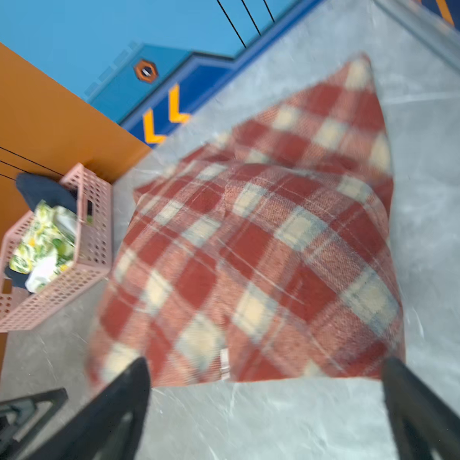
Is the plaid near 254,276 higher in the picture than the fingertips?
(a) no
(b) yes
b
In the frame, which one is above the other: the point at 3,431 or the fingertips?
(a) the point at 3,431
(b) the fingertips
b
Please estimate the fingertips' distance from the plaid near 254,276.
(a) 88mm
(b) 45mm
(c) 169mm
c
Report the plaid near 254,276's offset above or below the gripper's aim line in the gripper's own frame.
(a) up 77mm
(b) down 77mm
b
